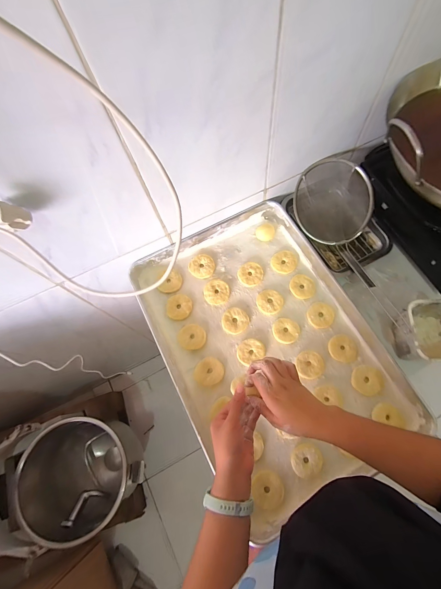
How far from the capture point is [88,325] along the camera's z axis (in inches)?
30.73

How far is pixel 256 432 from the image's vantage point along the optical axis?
0.498 m

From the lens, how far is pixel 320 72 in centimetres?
46.2

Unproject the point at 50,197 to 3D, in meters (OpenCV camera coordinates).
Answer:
(-0.259, -0.144, 0.436)

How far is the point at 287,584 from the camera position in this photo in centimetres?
18.4

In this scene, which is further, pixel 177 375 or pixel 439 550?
pixel 177 375

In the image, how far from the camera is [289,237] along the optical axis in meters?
0.662

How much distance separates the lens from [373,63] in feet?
1.609

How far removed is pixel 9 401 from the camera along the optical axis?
3.976 feet

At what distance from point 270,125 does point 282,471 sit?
63.7cm

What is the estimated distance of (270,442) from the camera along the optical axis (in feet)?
1.611

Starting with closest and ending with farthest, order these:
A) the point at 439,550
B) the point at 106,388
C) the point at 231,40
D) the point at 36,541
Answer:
the point at 439,550 < the point at 231,40 < the point at 36,541 < the point at 106,388

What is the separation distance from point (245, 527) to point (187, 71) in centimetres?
59.0

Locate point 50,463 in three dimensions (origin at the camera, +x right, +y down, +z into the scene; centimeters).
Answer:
(-58.3, 58.8, 91.3)

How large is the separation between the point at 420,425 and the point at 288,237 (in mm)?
484

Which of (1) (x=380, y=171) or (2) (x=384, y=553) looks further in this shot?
(1) (x=380, y=171)

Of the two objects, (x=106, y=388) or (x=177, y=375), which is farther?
(x=106, y=388)

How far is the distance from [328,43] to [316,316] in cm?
46.5

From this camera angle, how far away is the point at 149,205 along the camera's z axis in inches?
20.40

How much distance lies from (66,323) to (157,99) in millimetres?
569

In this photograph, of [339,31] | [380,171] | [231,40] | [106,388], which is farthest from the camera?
[106,388]

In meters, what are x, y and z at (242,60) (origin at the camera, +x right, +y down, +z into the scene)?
(0.032, -0.315, 0.383)

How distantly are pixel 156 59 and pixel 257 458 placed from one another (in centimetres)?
61.9
